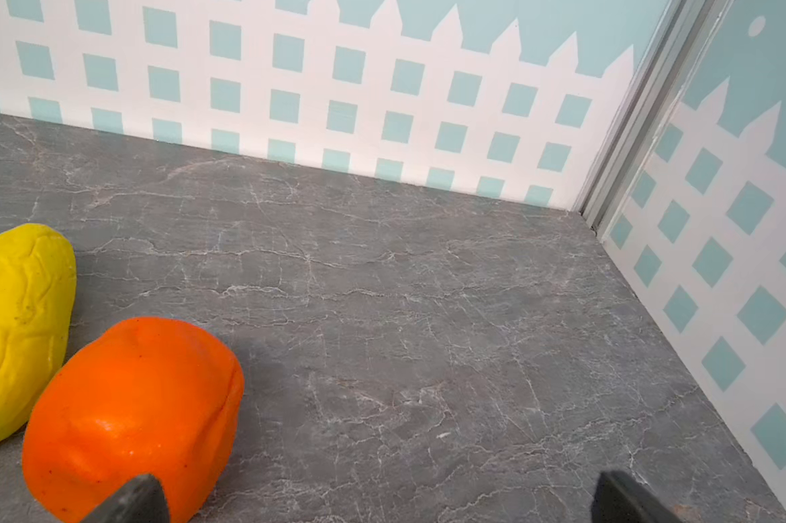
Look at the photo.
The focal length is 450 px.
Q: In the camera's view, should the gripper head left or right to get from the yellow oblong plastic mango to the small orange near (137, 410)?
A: right
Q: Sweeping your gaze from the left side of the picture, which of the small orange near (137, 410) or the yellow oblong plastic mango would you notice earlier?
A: the yellow oblong plastic mango
